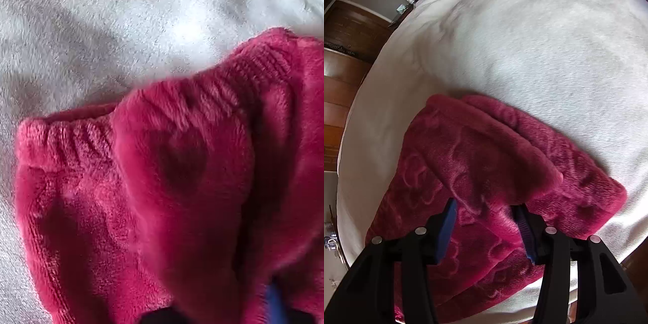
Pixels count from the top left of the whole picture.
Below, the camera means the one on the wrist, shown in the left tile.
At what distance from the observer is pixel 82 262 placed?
0.164 metres

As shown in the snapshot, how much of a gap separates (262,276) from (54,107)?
152 millimetres

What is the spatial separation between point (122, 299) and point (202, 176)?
0.092m

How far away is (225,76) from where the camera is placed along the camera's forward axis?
0.404 feet

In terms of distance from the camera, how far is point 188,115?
0.385 ft

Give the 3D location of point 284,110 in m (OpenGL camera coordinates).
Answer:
(0.048, 0.022, -0.119)

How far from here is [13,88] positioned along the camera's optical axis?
0.178 m

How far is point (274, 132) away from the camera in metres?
0.119

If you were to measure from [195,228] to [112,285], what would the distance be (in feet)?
0.270

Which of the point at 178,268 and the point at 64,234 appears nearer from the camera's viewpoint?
the point at 178,268

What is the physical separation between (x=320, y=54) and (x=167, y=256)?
105mm

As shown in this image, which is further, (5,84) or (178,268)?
(5,84)

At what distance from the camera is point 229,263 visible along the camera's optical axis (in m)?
0.108

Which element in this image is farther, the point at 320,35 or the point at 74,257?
the point at 320,35

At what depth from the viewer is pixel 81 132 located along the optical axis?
0.155 metres

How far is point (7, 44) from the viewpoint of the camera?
0.179m

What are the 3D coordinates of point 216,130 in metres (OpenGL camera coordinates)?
(0.020, 0.012, -0.116)
